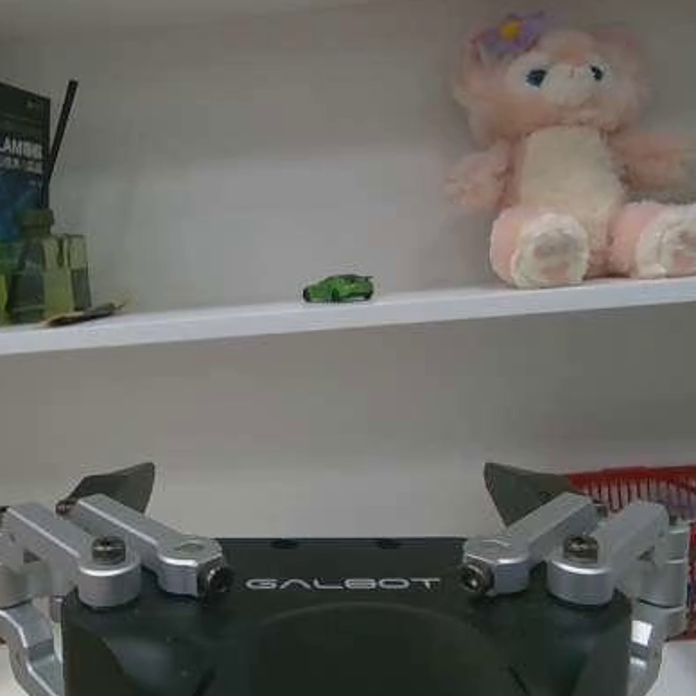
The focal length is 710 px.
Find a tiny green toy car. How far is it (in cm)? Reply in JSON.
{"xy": [339, 287], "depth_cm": 64.0}
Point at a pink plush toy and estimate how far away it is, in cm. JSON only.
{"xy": [555, 99], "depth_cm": 66.9}
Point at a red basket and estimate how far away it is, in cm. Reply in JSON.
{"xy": [686, 488], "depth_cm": 79.9}
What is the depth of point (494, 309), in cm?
57.7
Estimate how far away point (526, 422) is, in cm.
81.9
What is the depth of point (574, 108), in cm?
66.7
